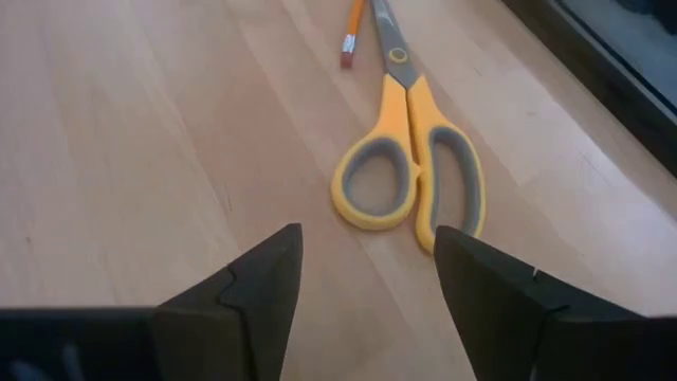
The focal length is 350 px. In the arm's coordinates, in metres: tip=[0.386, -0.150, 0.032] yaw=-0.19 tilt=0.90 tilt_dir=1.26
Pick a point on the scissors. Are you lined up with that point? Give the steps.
Scissors: at (413, 120)
Going straight down, the gripper lands at: (349, 282)
Offset right in the image ≈ 0.032 m
Offset up in the image ≈ 0.082 m
Image right, in the arm's axes = (cos(yaw), sin(yaw)) = (cos(-0.19), sin(-0.19)) = (0.982, -0.189)
Image up, in the arm's axes = (-sin(yaw), cos(yaw)) = (0.189, 0.982)
Move = offset right × image right + offset up × image up = 0.032 × (0.982, -0.189) + 0.082 × (0.189, 0.982) = (0.047, 0.074) m
Goal = tip + move = (0.386, -0.150) + (0.047, 0.074) = (0.433, -0.076) m
Length of the move = √(0.047² + 0.074²) = 0.088 m
Lined up (within 0.02 m)? 0.088 ≥ 0.02, so no
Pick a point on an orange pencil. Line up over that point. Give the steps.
Orange pencil: at (349, 56)
Going straight down, the gripper lands at: (349, 282)
Offset right in the image ≈ -0.001 m
Offset up in the image ≈ 0.124 m
Image right, in the arm's axes = (cos(yaw), sin(yaw)) = (cos(-0.19), sin(-0.19)) = (0.982, -0.189)
Image up, in the arm's axes = (-sin(yaw), cos(yaw)) = (0.189, 0.982)
Move = offset right × image right + offset up × image up = -0.001 × (0.982, -0.189) + 0.124 × (0.189, 0.982) = (0.022, 0.122) m
Goal = tip + move = (0.386, -0.150) + (0.022, 0.122) = (0.408, -0.028) m
Length of the move = √(0.022² + 0.122²) = 0.124 m
Lined up already (within 0.02 m)? 0.124 ≥ 0.02, so no
